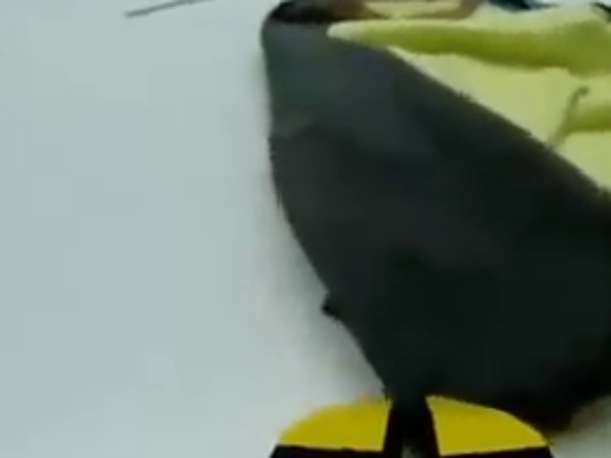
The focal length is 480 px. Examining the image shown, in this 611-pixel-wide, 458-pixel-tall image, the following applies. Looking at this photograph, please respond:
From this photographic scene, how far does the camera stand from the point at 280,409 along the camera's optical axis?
0.137 meters

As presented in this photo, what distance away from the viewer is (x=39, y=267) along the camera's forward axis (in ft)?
0.609

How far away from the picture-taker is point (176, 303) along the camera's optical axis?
16.8cm

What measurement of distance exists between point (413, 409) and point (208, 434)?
0.062 m

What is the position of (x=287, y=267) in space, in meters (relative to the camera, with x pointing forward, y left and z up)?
(0.175, 0.007, -0.014)

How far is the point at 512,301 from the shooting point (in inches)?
5.09

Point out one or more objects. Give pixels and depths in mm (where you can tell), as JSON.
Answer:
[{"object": "garment", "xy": [524, 174]}, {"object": "white table", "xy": [5, 253], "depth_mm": 194}]

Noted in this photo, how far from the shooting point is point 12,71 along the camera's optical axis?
35.3 centimetres

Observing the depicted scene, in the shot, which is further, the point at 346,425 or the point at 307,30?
the point at 307,30

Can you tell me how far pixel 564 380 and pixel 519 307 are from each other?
0.026m

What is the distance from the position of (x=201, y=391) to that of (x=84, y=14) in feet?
1.482

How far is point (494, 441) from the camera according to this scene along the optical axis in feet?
0.281

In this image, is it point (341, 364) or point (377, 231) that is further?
point (377, 231)

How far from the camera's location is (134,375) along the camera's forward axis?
14.9 cm

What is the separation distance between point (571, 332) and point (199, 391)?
0.370 feet

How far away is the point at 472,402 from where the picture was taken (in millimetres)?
110

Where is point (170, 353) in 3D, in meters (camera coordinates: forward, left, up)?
(0.154, 0.047, -0.042)

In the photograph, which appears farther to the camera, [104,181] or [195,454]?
[104,181]
